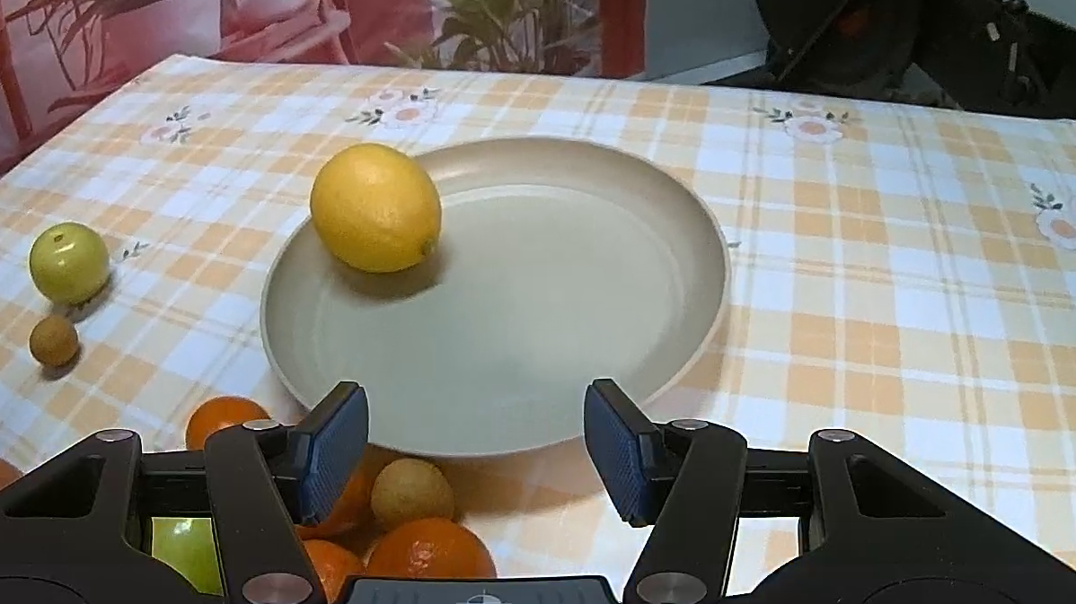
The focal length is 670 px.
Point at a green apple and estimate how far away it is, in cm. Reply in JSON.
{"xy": [69, 267], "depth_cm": 31.7}
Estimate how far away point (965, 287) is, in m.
0.251
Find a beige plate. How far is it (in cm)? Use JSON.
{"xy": [578, 263], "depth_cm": 30.1}
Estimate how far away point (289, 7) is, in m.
0.748
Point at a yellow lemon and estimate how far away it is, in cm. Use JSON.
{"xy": [374, 203], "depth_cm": 29.0}
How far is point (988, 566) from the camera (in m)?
0.048
